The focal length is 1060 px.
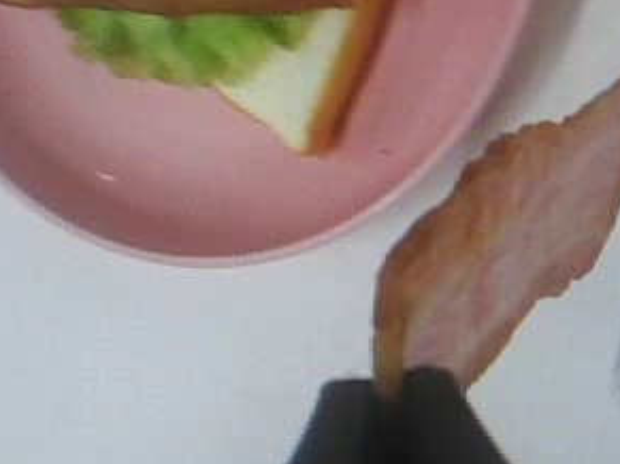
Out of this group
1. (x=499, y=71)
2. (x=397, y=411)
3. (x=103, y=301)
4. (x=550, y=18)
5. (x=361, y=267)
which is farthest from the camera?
(x=103, y=301)

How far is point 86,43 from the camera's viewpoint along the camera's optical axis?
317 millimetres

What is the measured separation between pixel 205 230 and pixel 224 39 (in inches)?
2.28

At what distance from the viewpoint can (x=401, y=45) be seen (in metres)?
0.306

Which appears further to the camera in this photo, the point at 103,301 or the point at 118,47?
the point at 103,301

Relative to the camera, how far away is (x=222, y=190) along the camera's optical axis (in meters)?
0.327

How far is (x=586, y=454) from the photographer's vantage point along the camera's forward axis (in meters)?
0.307

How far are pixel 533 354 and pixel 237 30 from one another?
0.415 feet

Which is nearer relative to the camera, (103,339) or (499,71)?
(499,71)

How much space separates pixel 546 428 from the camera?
0.310m

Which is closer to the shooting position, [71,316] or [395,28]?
[395,28]

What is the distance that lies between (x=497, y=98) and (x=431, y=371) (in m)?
0.198

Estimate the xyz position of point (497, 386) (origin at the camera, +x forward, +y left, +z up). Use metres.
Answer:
(0.314, -0.055, -0.045)

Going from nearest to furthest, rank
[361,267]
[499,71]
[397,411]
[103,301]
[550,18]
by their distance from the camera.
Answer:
[397,411] → [499,71] → [550,18] → [361,267] → [103,301]

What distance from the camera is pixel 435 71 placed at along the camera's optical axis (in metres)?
0.302

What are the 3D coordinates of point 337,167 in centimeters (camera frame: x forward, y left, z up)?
(31.5, -0.8, 1.9)

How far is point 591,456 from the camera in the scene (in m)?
0.307

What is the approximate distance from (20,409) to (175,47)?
0.142 metres

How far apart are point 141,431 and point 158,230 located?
7.4 cm

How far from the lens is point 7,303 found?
1.210 feet

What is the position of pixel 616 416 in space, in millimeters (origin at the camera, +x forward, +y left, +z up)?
(303, -87, -52)

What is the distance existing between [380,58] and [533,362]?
0.100 m

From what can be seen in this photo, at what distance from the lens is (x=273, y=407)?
0.339 m
